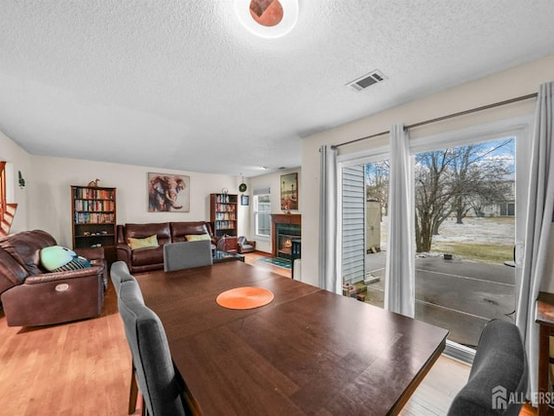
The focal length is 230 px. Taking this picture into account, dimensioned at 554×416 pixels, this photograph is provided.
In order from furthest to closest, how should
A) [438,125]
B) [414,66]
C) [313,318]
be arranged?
[438,125]
[414,66]
[313,318]

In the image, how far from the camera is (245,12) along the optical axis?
4.09 ft

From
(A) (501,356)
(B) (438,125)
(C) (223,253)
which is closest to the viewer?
(A) (501,356)

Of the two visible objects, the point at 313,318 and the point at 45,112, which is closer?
the point at 313,318

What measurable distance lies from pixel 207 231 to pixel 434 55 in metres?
5.58

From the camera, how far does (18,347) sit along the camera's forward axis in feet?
7.33

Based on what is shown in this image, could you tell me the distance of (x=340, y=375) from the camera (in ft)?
2.54

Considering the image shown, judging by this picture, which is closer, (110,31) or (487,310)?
(110,31)

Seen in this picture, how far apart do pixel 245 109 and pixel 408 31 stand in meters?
1.59

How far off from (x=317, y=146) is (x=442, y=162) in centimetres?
149

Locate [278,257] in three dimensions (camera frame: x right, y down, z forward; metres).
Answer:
(0.07, 1.35, 6.25)

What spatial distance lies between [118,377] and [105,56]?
2.39 metres

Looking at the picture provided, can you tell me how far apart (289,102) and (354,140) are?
2.97 ft

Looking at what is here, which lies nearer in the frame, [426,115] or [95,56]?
[95,56]

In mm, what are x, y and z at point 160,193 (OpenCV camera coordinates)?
(-2928, -364, 5901)

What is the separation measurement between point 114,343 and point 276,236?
438cm

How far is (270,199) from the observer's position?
22.6 ft

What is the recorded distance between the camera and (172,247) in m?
2.27

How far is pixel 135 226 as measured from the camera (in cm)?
517

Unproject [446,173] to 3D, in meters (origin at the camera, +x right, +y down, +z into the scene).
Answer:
(1.61, -0.32, 2.14)

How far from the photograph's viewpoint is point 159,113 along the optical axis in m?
2.59

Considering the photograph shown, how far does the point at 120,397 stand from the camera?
1.64 metres

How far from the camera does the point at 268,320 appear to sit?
117 cm
